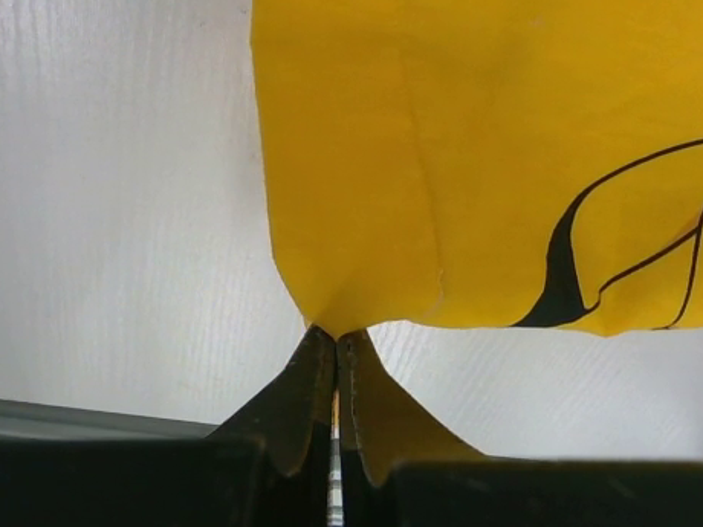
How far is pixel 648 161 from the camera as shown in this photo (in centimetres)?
21.3

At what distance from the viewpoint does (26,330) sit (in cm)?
26.3

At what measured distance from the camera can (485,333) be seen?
273mm

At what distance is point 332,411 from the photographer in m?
0.092

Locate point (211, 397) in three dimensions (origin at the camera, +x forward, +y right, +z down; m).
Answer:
(0.301, -0.071, 0.068)

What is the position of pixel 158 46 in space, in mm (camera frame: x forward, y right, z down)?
(181, -60, -67)

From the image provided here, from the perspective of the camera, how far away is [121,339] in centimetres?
26.9

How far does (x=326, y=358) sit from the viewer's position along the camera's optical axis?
0.376 feet

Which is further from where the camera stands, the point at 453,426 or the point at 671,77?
the point at 453,426

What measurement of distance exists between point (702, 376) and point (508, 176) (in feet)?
0.566

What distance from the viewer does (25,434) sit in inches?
12.07

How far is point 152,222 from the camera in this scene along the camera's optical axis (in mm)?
225

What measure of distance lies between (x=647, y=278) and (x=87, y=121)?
0.220 meters

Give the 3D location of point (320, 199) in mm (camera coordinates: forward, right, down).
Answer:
(206, -11, -22)

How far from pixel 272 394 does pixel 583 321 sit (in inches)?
7.63

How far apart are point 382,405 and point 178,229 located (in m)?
0.159

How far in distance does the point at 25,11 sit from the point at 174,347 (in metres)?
0.153

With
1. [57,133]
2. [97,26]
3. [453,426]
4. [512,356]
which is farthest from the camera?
[453,426]

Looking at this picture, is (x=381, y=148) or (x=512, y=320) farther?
(x=512, y=320)

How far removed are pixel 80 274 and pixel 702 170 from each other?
242mm

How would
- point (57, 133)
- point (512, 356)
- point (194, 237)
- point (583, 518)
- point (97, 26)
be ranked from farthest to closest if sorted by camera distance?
point (512, 356) > point (194, 237) > point (57, 133) > point (97, 26) > point (583, 518)

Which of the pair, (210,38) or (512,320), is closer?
(210,38)

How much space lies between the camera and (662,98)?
19.8cm
